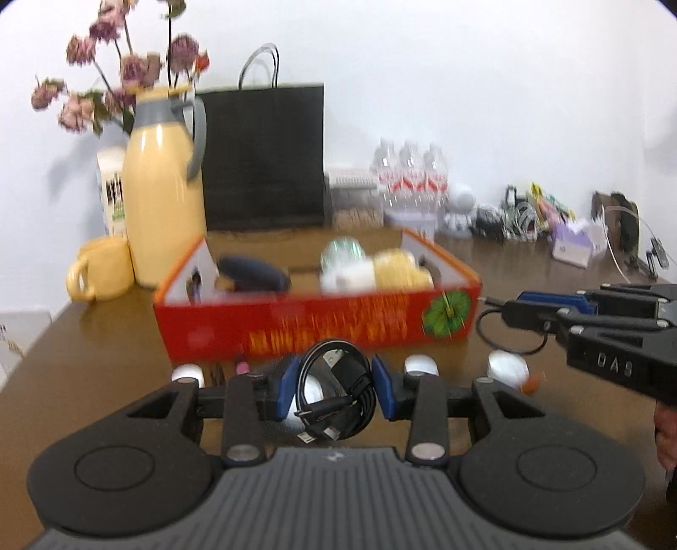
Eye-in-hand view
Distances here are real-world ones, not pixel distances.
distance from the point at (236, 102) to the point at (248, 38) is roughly 20.6 cm
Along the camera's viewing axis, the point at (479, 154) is 75.4 cm out.
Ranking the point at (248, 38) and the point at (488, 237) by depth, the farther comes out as the point at (488, 237).
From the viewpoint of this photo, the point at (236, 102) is 50.6 cm away.
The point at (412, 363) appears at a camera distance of 28.4 cm.
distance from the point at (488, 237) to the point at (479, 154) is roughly 23.5 cm
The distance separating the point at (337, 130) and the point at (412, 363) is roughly 57.5 cm.
